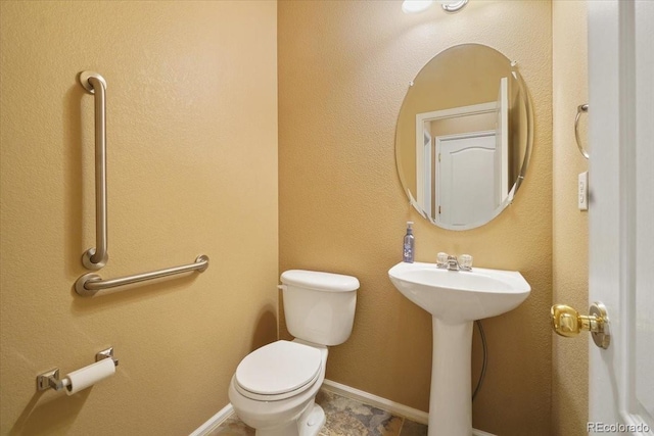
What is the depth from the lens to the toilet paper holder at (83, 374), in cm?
86.2
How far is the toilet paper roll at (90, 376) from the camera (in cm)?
88.7
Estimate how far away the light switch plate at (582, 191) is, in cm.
80.3
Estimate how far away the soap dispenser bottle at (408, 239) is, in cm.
143.6
